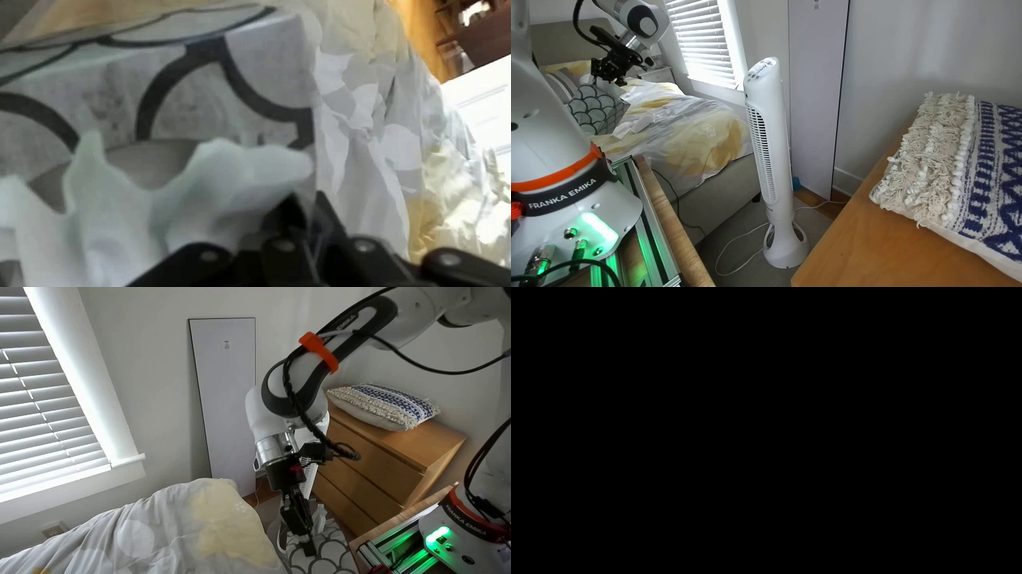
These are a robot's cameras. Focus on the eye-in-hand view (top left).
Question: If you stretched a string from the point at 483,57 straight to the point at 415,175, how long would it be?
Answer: 2.644 metres or so.

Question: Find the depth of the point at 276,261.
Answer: Depth: 0.121 metres.

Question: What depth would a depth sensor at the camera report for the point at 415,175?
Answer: Estimated at 0.912 metres.

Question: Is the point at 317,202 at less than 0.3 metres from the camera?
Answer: yes

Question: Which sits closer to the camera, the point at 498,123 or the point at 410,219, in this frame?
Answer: The point at 410,219.

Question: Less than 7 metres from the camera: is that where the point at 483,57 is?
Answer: yes

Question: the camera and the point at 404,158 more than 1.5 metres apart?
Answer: no

